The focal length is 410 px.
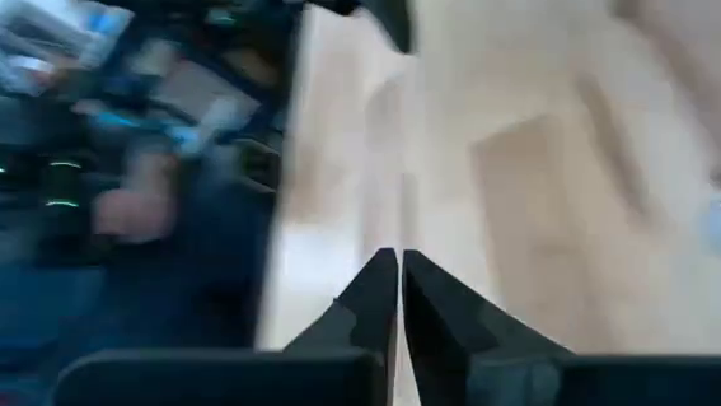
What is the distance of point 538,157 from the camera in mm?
201

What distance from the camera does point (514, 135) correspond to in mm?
216

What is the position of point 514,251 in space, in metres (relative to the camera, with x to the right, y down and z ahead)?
(0.071, 0.022, 0.190)

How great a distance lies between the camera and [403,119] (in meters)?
0.290

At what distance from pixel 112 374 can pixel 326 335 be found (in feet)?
0.108

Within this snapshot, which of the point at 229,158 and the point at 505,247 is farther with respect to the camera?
the point at 229,158

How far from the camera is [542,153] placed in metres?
0.200

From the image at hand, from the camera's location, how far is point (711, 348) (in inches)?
5.11

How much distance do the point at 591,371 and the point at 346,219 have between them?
25.5 cm

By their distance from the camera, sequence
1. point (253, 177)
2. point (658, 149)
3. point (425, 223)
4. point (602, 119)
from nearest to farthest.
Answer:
point (658, 149)
point (602, 119)
point (425, 223)
point (253, 177)

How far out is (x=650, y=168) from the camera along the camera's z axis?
0.534ft

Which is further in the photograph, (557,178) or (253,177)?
(253,177)

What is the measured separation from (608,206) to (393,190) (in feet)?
0.416

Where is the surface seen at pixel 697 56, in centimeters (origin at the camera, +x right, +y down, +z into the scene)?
(13.9, -6.0, 16.7)

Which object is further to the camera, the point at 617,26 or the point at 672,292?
the point at 617,26

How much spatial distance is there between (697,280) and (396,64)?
0.249 meters

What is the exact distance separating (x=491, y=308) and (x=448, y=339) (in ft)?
0.037

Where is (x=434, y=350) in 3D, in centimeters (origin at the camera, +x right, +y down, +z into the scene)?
(1.3, 2.7, 7.6)

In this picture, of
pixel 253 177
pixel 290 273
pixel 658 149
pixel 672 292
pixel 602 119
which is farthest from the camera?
pixel 253 177

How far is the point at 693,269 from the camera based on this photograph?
0.461 feet

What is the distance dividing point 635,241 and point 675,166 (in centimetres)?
3.3

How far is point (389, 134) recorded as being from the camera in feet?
0.961

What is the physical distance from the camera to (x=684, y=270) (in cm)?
14.2
